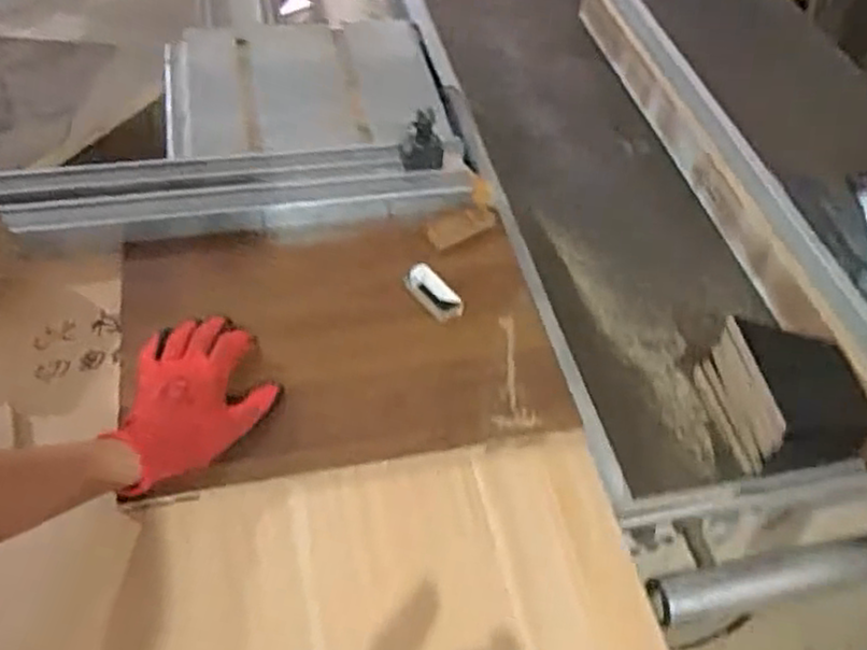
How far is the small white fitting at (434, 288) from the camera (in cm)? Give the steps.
Edges: (410, 267), (459, 316)
Actual size ≈ 7.4 cm
Size in pixels = sqrt((459 - 410)^2 + (316 - 267)^2) = 69 px
Focal length ≈ 770 px
Depth = focal length * actual size / size in pixels = 770 * 7.4 / 69 = 82.6 cm
